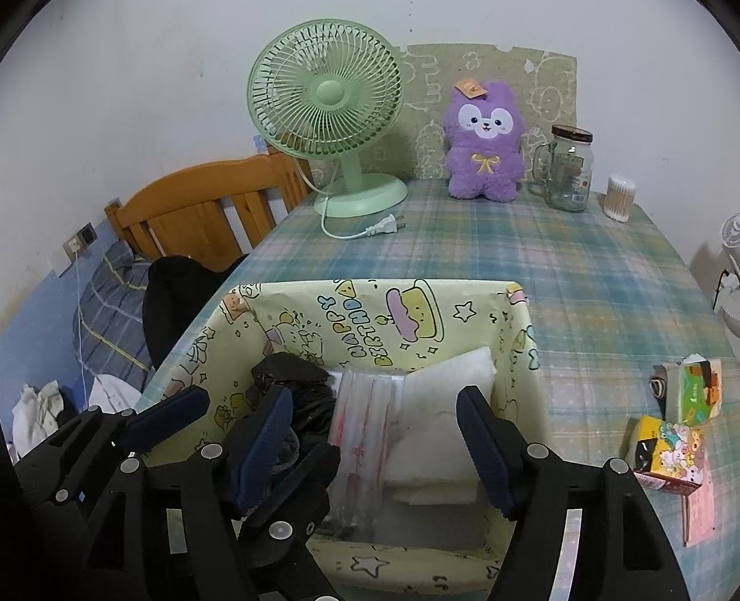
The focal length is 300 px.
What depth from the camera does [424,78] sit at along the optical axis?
1.424 feet

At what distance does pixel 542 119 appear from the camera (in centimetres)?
41.6

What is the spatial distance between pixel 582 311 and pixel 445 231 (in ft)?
0.698

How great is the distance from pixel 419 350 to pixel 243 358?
0.409 ft

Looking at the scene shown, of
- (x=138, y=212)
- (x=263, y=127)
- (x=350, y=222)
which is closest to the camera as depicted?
(x=263, y=127)

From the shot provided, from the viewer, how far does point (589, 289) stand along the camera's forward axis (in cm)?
27.4

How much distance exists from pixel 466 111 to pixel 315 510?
530 millimetres

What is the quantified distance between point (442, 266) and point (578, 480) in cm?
30.0

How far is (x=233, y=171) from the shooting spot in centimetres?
63.1

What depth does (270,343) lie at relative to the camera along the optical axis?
0.230 meters

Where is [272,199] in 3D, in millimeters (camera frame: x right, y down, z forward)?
(-241, -251, 690)

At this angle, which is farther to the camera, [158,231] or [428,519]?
[158,231]

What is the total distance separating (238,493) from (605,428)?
9.64 inches

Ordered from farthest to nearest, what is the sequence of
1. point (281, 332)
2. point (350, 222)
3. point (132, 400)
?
point (132, 400), point (350, 222), point (281, 332)

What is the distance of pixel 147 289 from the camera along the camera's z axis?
2.179 ft

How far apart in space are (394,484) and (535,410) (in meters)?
0.088

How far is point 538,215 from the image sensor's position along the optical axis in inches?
16.05

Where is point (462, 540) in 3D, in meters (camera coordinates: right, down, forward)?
(0.056, 0.143, 0.131)

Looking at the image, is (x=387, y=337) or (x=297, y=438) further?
(x=387, y=337)

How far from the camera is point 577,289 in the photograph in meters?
0.279

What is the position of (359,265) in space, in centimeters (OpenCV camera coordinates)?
(-1.3, -4.3, 37.1)

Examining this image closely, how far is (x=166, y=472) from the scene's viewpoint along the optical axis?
0.062 metres

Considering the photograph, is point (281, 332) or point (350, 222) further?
point (350, 222)
